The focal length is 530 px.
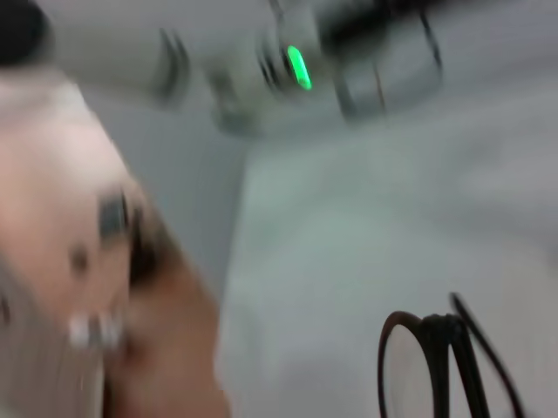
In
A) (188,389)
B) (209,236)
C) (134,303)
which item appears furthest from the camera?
(134,303)

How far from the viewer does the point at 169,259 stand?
2005 millimetres

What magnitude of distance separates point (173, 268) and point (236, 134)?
130.6 centimetres

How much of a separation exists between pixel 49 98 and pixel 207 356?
7.818 feet

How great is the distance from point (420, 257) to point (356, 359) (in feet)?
0.42

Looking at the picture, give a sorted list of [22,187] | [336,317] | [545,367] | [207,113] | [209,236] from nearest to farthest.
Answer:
[545,367] < [336,317] < [207,113] < [209,236] < [22,187]

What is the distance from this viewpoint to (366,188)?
621mm

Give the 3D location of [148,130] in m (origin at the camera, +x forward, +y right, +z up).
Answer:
(0.721, -0.185, 0.110)

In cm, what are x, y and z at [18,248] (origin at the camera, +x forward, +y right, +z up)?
(235.3, -117.4, -16.7)

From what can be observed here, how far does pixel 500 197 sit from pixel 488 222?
0.04 metres

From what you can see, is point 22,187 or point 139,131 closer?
point 139,131

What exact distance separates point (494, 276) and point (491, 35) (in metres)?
0.32

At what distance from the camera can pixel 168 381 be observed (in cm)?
150.8

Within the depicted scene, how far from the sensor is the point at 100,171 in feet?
9.07

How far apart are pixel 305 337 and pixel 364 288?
7.2cm

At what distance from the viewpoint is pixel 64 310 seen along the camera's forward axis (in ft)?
6.32

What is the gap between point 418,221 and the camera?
0.55 metres

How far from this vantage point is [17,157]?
121.50 inches

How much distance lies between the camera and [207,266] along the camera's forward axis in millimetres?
907

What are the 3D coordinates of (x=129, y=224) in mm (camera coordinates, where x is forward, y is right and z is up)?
(2297, -674, -58)

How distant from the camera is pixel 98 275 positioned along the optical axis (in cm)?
204.3

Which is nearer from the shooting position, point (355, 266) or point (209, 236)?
point (355, 266)

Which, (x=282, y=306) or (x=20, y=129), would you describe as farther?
(x=20, y=129)
